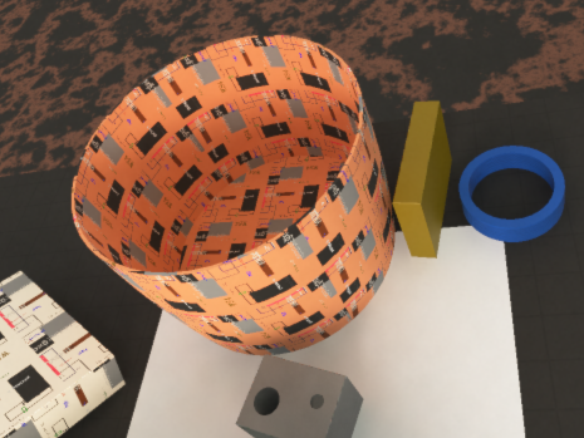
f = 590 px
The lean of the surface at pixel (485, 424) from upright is 90°.
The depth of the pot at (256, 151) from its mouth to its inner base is 162mm.
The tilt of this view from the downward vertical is 40°.
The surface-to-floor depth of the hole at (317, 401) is 5mm.
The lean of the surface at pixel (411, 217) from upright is 0°.
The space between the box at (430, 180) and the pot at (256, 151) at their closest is 10mm.
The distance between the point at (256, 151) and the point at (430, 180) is 227mm.
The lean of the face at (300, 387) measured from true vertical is 90°.
